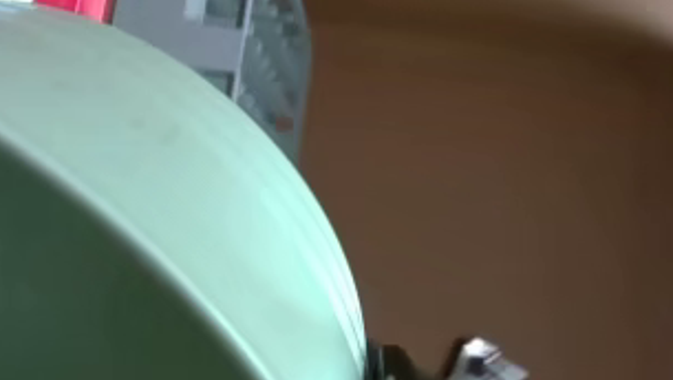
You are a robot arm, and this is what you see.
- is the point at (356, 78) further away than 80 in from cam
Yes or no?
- No
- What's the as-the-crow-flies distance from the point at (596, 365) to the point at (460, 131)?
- approx 38.4 cm
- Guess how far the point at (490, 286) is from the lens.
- Roughly 103.6 cm from the viewpoint.
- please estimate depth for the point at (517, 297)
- About 103.3 cm.
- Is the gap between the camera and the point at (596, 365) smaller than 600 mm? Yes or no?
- No
